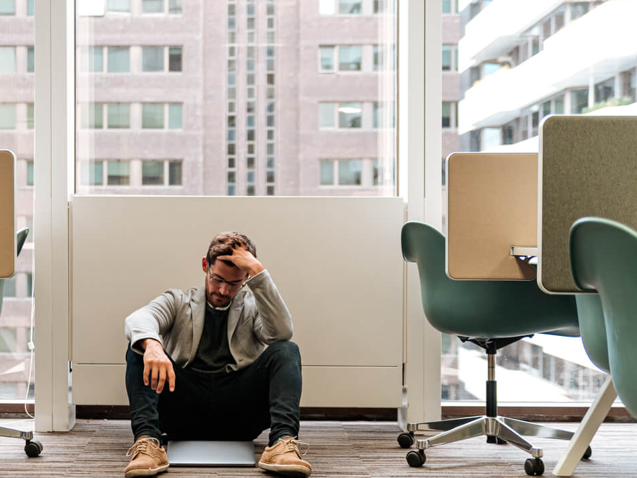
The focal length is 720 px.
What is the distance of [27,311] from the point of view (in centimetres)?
302

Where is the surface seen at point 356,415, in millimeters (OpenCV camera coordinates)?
(159, 767, 3153)

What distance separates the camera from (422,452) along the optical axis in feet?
8.10

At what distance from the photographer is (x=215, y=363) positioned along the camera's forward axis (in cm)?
256

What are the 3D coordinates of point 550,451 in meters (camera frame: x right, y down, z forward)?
(0.84, 0.78, 2.73)

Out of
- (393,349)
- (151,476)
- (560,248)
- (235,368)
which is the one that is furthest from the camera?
(393,349)

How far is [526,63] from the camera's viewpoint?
3366 millimetres

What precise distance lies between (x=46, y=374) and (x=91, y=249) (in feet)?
1.80

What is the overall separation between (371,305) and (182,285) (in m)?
0.79

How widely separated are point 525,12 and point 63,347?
96.9 inches

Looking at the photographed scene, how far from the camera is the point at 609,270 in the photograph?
1219mm

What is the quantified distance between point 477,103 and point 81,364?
204cm

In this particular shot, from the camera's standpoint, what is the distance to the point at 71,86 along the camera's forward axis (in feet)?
9.88

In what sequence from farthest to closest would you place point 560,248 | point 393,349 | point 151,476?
point 393,349 > point 151,476 > point 560,248

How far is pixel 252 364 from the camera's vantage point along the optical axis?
251 cm

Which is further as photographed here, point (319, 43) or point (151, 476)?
point (319, 43)

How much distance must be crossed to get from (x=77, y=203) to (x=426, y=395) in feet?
5.42

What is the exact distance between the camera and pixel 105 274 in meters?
2.90

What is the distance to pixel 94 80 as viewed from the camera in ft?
10.3

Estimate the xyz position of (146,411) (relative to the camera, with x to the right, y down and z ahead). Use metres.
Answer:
(-0.56, 0.56, 2.30)

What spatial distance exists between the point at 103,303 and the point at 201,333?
0.58m

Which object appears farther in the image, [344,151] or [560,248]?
[344,151]

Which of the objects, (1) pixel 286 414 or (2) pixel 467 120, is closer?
(1) pixel 286 414
